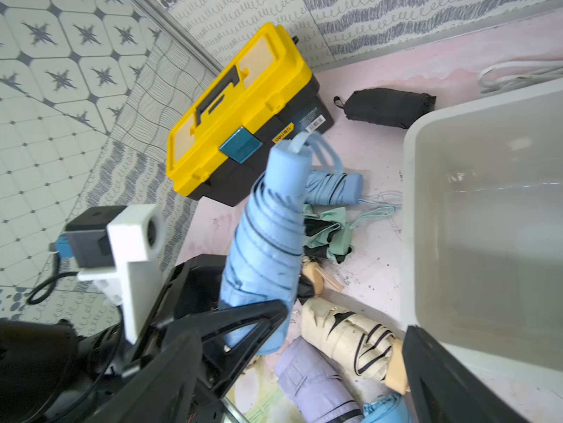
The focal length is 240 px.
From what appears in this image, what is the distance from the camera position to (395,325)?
1.061ft

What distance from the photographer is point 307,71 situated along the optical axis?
38.7 centimetres

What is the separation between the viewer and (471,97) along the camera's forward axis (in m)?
0.345

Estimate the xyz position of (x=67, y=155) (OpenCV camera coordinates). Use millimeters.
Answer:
(-479, -117, 567)

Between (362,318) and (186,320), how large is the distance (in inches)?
9.95

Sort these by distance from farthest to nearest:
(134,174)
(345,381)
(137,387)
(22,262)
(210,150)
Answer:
(134,174) > (22,262) > (210,150) > (345,381) > (137,387)

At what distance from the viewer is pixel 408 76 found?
425mm

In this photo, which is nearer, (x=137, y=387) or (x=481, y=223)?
(x=137, y=387)

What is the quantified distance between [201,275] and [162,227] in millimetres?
63

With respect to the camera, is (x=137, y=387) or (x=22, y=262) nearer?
(x=137, y=387)

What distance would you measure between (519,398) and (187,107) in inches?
34.72

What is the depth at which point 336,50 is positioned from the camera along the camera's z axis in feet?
1.822

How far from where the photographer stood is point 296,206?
0.152 meters

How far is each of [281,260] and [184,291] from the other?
9.8 centimetres

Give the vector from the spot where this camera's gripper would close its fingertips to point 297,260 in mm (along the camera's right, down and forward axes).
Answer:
(4, -17, 72)

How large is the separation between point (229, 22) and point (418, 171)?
23.81 inches

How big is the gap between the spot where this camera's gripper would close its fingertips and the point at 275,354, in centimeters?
38.5

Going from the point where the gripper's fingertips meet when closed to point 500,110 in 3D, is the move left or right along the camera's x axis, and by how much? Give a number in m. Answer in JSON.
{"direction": "right", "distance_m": 0.192}

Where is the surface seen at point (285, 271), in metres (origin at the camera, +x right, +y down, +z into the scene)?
(0.003, 0.039, 0.166)

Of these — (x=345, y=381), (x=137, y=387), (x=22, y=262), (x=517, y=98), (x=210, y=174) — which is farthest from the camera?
(x=22, y=262)

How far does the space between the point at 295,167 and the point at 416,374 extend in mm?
105

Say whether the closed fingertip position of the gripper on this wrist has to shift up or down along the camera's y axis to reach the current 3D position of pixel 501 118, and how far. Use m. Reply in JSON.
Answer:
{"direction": "up", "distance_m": 0.130}

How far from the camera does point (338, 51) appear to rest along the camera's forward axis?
55.6 centimetres

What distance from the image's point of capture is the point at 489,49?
34.8 centimetres

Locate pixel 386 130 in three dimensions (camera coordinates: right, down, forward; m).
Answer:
(0.195, -0.140, 0.423)

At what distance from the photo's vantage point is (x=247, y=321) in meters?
0.171

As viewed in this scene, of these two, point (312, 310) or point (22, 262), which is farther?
point (22, 262)
